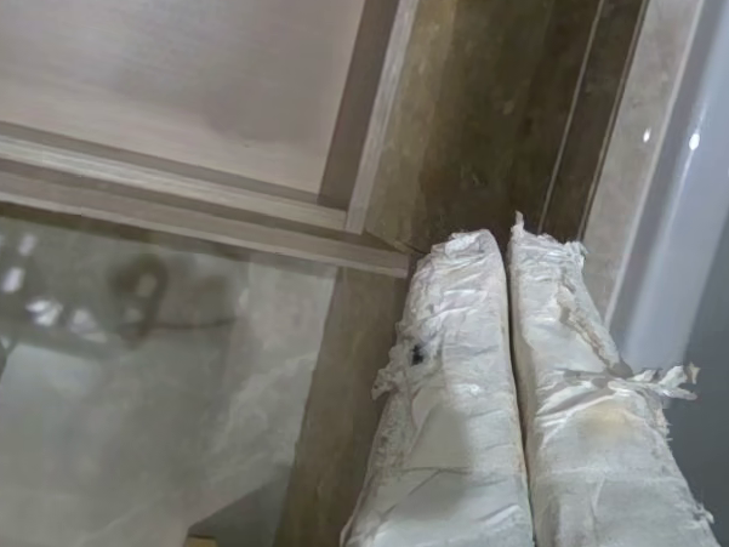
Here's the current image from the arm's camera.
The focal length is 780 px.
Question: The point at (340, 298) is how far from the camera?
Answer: 1.081 m or so.

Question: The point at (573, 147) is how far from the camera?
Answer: 0.592 m or so.

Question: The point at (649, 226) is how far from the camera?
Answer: 0.535 m or so.

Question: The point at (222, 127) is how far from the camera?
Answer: 0.776 m or so.

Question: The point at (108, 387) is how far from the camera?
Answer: 1.079 m or so.

